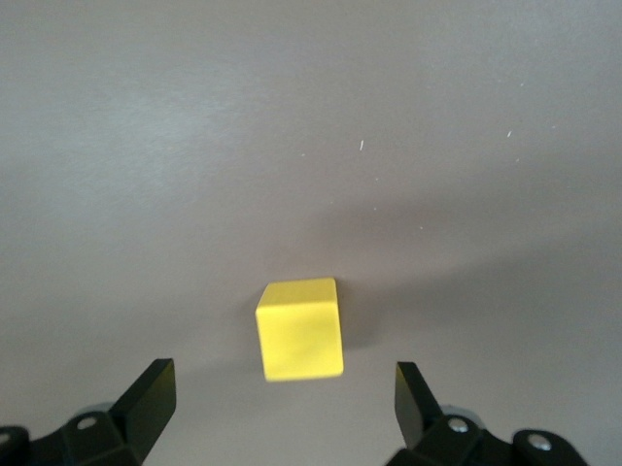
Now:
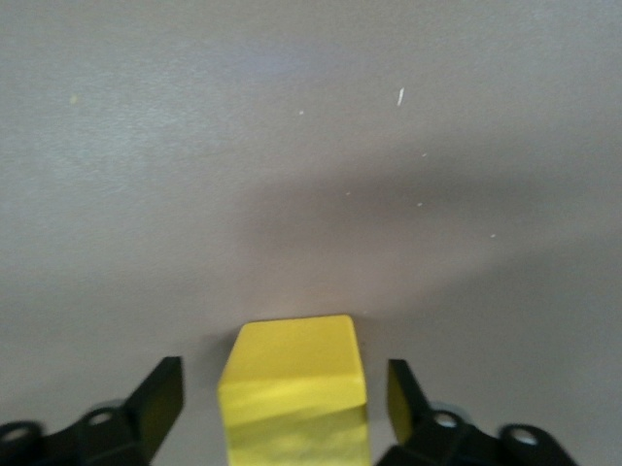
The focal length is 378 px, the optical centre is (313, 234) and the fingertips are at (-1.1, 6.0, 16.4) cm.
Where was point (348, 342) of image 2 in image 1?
[331, 289]
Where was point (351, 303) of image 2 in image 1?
[335, 271]
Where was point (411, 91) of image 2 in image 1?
[368, 142]
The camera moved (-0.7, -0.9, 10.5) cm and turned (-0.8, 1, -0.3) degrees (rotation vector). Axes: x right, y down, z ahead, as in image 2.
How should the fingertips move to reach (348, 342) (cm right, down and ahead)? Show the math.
Same point in image 1: (331, 289)
Lens distortion: small
Corrected for the turn = (331, 289) rotated by (0.8, -1, 0.3) degrees = (324, 284)
Disparity in y = 284 - 342 = -58 px
Pixels from centre = 284 - 234 = 50 px
Depth = (focal length × move down - pixels from centre × move ahead) / disparity = (378 × (-0.9) - 50 × 10.5) / (-58) = (-340.2 - 525) / (-58) = -865.2 / (-58) = 14.9 cm
Right of the camera = (x - centre x) × depth / focal length = (348 - 313) × 14.9 / 378 = 1.4 cm
Down from the camera = (y - centre y) × depth / focal length = (342 - 234) × 14.9 / 378 = 4.3 cm
From the fingertips = (right, down, depth) - fingertips = (1.4, 4.3, 14.9) - (-1.1, 6.0, 16.4) = (2.5, -1.7, -1.5) cm
Between the fingers? no
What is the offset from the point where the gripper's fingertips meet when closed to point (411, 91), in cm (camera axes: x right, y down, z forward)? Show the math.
Same point in image 1: (368, 142)
Lens distortion: small
Corrected for the turn = (368, 142) rotated by (0.8, -1, 0.3) degrees = (362, 137)
Disparity in x = 362 - 411 = -49 px
Pixels from centre = 362 - 313 = 49 px
Depth = (focal length × move right - pixels from centre × move ahead) / disparity = (378 × (-0.7) - 49 × 10.5) / (-49) = (-264.6 - 514.5) / (-49) = -779.1 / (-49) = 15.9 cm
Right of the camera = (x - centre x) × depth / focal length = (411 - 313) × 15.9 / 378 = 4.1 cm
Down from the camera = (y - centre y) × depth / focal length = (91 - 234) × 15.9 / 378 = -6.0 cm
From the fingertips = (right, down, depth) - fingertips = (4.1, -6.0, 15.9) - (-1.1, 6.0, 16.4) = (5.2, -12.0, -0.5) cm
Between the fingers? no
